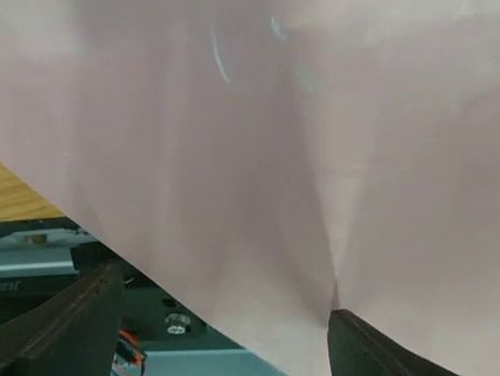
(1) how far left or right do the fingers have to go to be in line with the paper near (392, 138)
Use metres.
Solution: It's 0.047m to the right.
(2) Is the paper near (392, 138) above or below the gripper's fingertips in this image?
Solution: The paper near (392, 138) appears above the gripper's fingertips in the image.
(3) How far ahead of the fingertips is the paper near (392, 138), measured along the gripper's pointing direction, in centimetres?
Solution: 3.3cm in the pointing direction.
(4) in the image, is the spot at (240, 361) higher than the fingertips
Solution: No.
